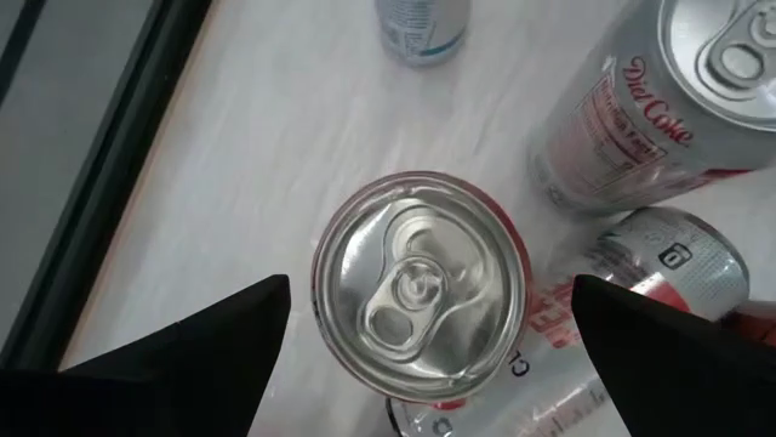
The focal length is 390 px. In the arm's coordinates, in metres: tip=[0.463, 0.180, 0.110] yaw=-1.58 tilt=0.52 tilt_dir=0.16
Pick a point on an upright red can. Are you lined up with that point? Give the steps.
Upright red can: pixel (417, 291)
Spot straight below the gripper: (427, 290)
Error right in the image ≈ -0.002 m
Error up in the image ≈ 0.000 m
Image right, in the arm's axes = (cos(yaw), sin(yaw)) = (cos(-1.58), sin(-1.58)) = (-0.009, -1.000)
Image up, in the arm's axes = (-sin(yaw), cos(yaw)) = (1.000, -0.009)
Move = error right × image right + error up × image up = -0.002 × (-0.009, -1.000) + 0.000 × (1.000, -0.009) = (0.000, 0.002) m
New position = tip + move = (0.463, 0.180) + (0.000, 0.002) = (0.463, 0.182) m
Distance to move = √(0.000² + 0.002²) = 0.002 m
Lined up (within 0.02 m)? 0.002 < 0.02, so yes
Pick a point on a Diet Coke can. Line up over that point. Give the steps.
Diet Coke can: pixel (662, 98)
Spot straight below the gripper: (427, 290)
Error right in the image ≈ 0.064 m
Error up in the image ≈ 0.051 m
Image right, in the arm's axes = (cos(yaw), sin(yaw)) = (cos(-1.58), sin(-1.58)) = (-0.009, -1.000)
Image up, in the arm's axes = (-sin(yaw), cos(yaw)) = (1.000, -0.009)
Move = error right × image right + error up × image up = 0.064 × (-0.009, -1.000) + 0.051 × (1.000, -0.009) = (0.050, -0.064) m
New position = tip + move = (0.463, 0.180) + (0.050, -0.064) = (0.513, 0.116) m
Distance to move = √(0.050² + (-0.064)²) = 0.081 m
Lined up before moving (within 0.02 m)? 0.081 ≥ 0.02, so no
